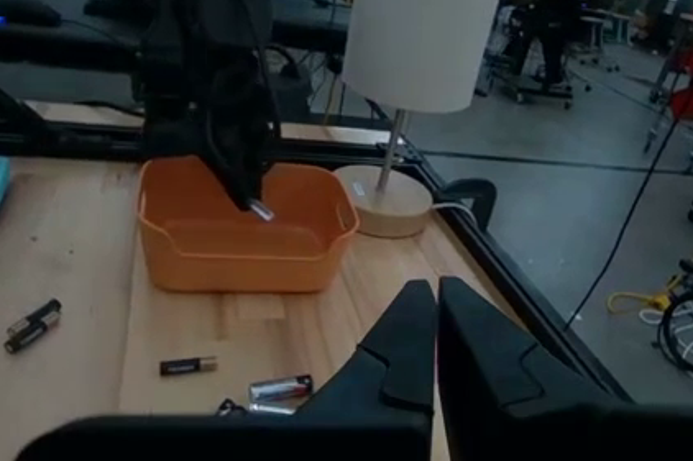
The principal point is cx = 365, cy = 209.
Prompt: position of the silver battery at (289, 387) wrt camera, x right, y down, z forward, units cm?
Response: (-6.2, 14.0, 41.7)

